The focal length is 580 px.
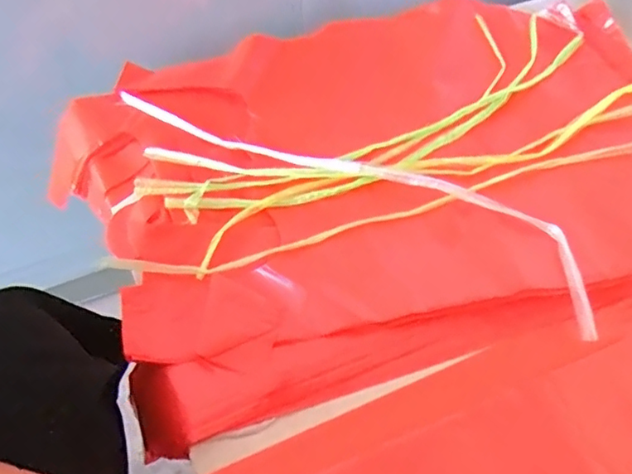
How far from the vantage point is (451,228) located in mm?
493

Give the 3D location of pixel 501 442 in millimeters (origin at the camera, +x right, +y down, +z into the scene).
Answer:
(134, 149, 418)

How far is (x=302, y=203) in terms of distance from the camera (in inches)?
20.01

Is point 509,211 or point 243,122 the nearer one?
point 509,211

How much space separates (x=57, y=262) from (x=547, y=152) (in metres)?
0.714

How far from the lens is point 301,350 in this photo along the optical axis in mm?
442

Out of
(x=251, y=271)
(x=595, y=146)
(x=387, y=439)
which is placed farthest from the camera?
(x=595, y=146)

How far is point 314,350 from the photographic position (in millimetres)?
443

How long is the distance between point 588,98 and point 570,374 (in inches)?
11.30

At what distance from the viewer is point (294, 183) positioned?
517mm

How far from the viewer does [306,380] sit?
1.430 ft

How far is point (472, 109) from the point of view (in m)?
0.556

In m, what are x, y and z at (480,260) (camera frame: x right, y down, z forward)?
(0.136, 0.020, 0.479)

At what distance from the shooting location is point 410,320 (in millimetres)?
460

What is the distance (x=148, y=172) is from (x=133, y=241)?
0.264ft

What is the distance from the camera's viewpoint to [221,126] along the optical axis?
566 mm

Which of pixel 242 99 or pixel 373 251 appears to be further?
pixel 242 99

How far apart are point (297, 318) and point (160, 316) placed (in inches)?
4.13

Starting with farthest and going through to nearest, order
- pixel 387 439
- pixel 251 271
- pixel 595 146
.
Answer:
pixel 595 146 → pixel 251 271 → pixel 387 439

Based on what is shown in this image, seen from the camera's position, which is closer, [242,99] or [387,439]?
[387,439]

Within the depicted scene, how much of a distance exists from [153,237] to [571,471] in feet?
1.184

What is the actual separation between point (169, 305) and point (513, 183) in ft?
1.046

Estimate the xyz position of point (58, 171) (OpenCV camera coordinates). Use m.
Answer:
(-0.248, -0.063, 0.558)
